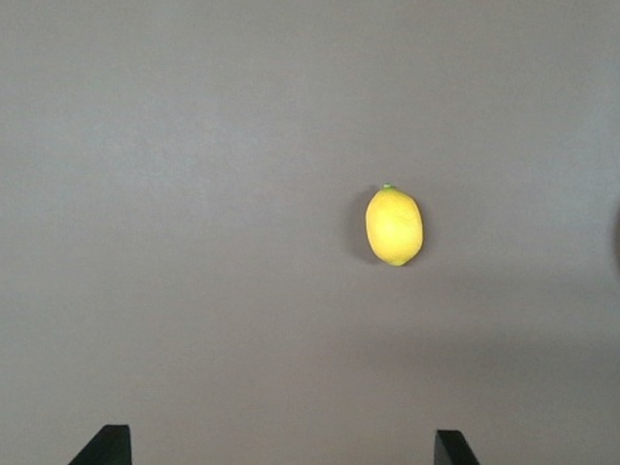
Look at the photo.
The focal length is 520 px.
Q1. How far away from the viewer does point (x=96, y=88) sit (centimetres)? Roughly is fine.
A1. The estimated depth of point (x=96, y=88) from the camera is 64 centimeters.

Q2. Tell me the distance from the viewpoint to point (x=258, y=355). Use centimetres. Roughly is fine.
A2. Measured from the camera, point (x=258, y=355) is 64 centimeters away.

Q3. what is distance of point (x=482, y=283) to the camera
Use centimetres. Roughly is fine.
A3. Seen from the camera, point (x=482, y=283) lies at a depth of 62 centimeters.

